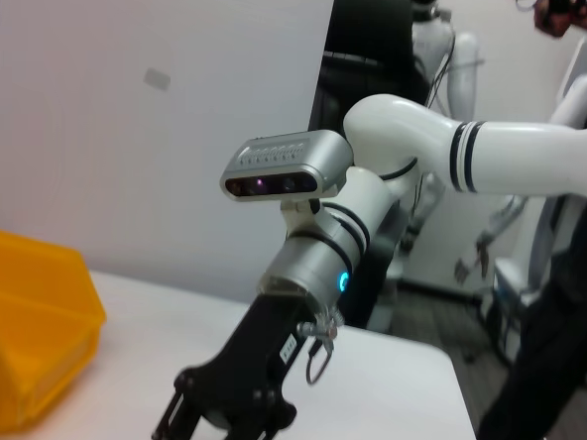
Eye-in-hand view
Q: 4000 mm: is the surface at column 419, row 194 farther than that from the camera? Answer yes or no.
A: no
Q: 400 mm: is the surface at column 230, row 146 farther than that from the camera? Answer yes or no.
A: yes
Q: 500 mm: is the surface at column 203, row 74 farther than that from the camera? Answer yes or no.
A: yes
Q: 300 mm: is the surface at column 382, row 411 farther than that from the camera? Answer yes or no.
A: yes
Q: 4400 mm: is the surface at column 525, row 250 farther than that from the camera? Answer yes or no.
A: no
